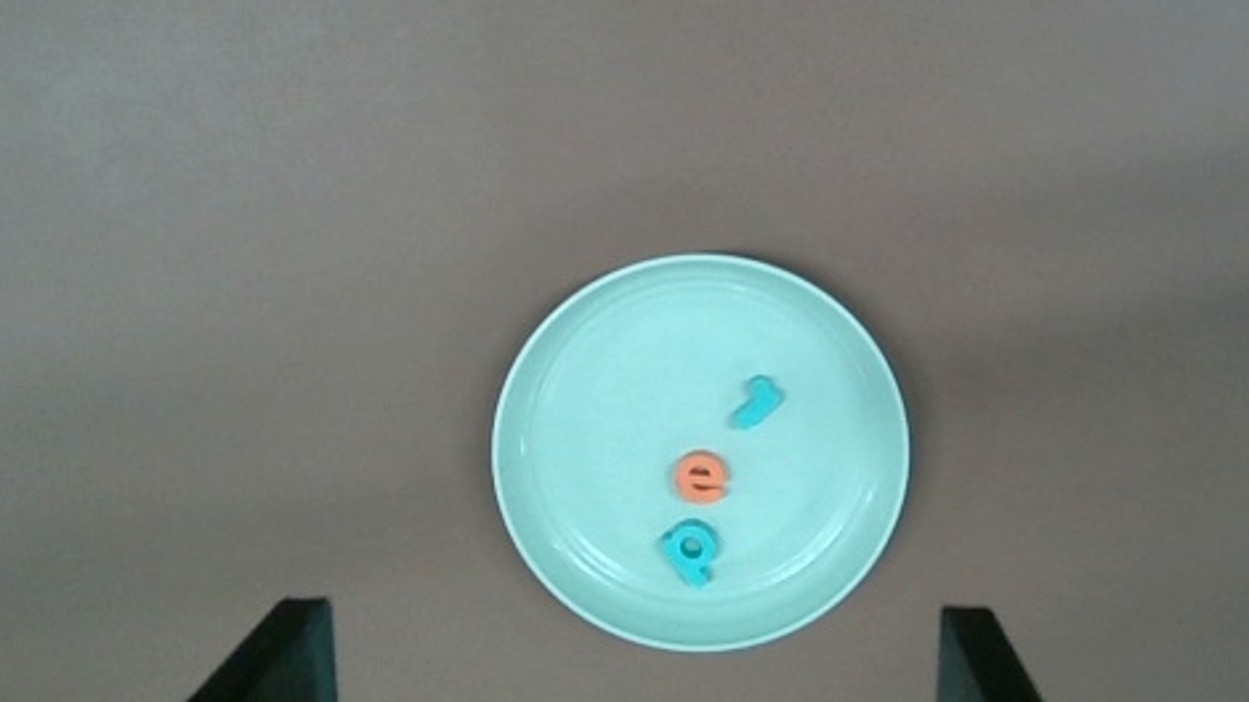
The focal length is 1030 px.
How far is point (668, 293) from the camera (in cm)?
49.2
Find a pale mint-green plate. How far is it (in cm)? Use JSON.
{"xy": [639, 368], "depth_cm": 50.2}
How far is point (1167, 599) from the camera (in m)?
0.523
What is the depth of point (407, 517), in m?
0.519
